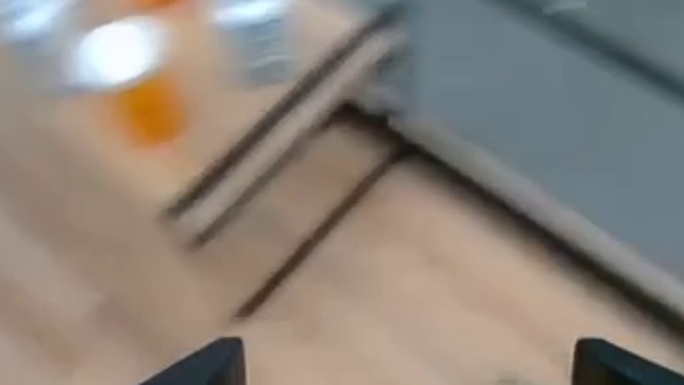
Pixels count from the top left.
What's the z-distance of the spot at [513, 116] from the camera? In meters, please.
1.637

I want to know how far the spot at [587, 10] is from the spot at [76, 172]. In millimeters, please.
1595

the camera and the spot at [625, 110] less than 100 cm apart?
nope

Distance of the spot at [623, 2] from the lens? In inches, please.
71.6

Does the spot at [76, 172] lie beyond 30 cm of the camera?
yep

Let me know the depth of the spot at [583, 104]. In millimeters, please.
1649

